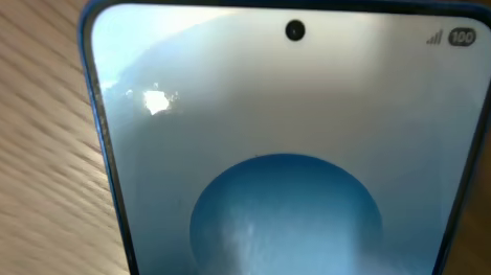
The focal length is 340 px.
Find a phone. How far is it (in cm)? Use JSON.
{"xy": [294, 112], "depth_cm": 6.8}
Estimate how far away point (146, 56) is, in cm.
6.4
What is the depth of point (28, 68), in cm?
7.0
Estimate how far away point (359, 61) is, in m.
0.06
